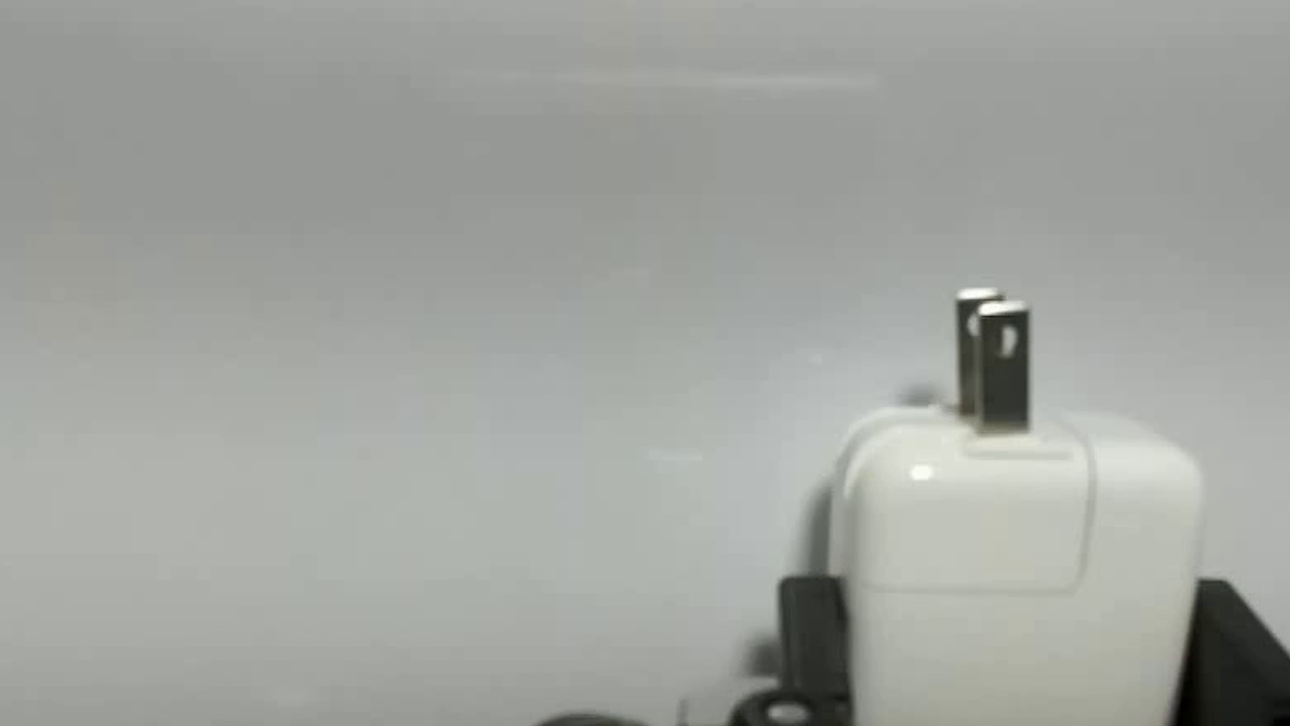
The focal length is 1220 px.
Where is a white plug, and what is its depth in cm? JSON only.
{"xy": [1013, 549], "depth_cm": 15.3}
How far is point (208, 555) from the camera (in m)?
0.19
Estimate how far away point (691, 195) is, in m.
0.18
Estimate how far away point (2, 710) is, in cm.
18.8
